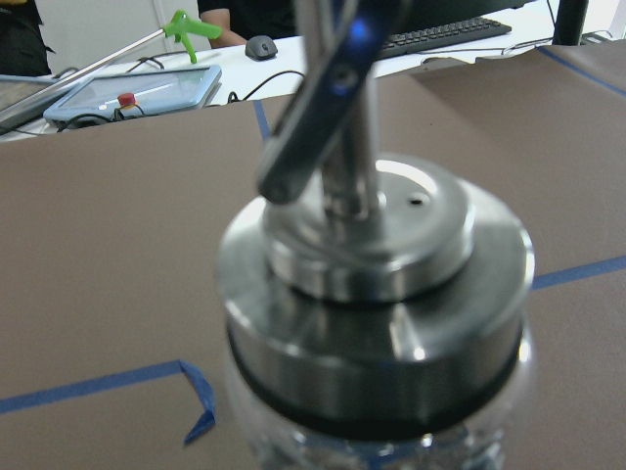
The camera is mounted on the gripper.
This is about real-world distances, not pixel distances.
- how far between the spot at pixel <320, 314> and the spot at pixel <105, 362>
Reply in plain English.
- Best guess: 20.6 cm.
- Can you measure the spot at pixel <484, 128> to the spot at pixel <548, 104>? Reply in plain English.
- They're about 9.7 cm apart.
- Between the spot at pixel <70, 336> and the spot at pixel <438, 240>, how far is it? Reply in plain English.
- About 26.2 cm.
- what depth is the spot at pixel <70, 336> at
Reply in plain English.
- Looks like 28.8 cm.
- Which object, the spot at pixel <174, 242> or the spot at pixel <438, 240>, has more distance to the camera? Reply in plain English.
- The spot at pixel <174, 242>, by depth.
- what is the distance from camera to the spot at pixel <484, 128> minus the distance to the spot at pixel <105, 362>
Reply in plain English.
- Around 19.8 cm deeper.
